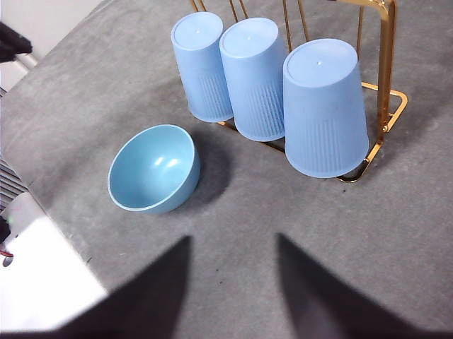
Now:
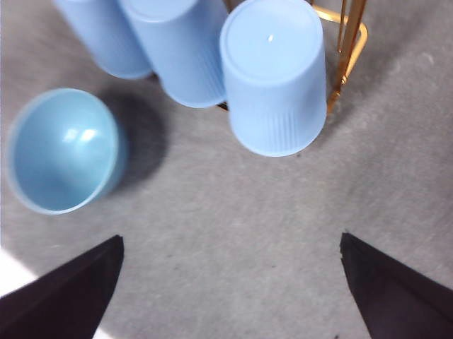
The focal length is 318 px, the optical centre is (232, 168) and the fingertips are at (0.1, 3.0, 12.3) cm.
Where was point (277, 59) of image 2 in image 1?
[323, 73]
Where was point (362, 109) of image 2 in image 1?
[403, 156]
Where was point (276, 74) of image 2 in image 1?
[321, 81]
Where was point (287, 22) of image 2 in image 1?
[332, 53]
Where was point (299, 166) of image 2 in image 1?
[344, 199]
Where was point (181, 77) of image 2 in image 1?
[252, 108]
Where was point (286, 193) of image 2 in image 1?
[331, 221]
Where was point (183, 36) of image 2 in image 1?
[258, 70]
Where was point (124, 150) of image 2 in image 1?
[196, 173]
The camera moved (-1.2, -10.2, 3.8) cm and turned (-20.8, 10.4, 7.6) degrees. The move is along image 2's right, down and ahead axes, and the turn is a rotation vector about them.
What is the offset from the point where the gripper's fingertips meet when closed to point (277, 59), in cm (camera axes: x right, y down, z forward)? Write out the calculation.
Same point in image 1: (323, 73)
Lens distortion: small
With the camera's turn undone = (323, 73) rotated by (20.8, -10.4, -7.6) degrees = (251, -79)
Shift in y = -79 − 59 = -138 px
Pixels from centre = -79 − 168 = -247 px
Depth = (focal length × move down − pixels from centre × move ahead) / shift = (318 × (-10.2) − (-247) × 3.8) / (-138) = (-3243.6 − (-938.6)) / (-138) = -2305 / (-138) = 16.7 cm
Right of the camera = (x − centre x) × depth / focal length = (277 − 232) × 16.7 / 318 = 2.4 cm
Down from the camera = (y − centre y) × depth / focal length = (59 − 168) × 16.7 / 318 = -5.7 cm
Offset = (right, down, depth) − fingertips = (2.4, -5.7, 16.7) − (0.1, 3.0, 12.3) = (2.3, -8.7, 4.4) cm
Is that point where the fingertips would close? no
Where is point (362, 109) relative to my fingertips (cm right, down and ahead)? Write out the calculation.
Same point in image 1: (403, 156)
Lens distortion: small
With the camera's turn undone = (403, 156) rotated by (20.8, -10.4, -7.6) degrees = (335, 19)
Shift in y = 19 − 109 = -90 px
Pixels from centre = 19 − 168 = -149 px
Depth = (focal length × move down − pixels from centre × move ahead) / shift = (318 × (-10.2) − (-149) × 3.8) / (-90) = (-3243.6 − (-566.2)) / (-90) = -2677.4 / (-90) = 29.7 cm
Right of the camera = (x − centre x) × depth / focal length = (362 − 232) × 29.7 / 318 = 12.1 cm
Down from the camera = (y − centre y) × depth / focal length = (109 − 168) × 29.7 / 318 = -5.5 cm
Offset = (right, down, depth) − fingertips = (12.1, -5.5, 29.7) − (0.1, 3.0, 12.3) = (12.0, -8.5, 17.4) cm
Is that point where the fingertips would close? no
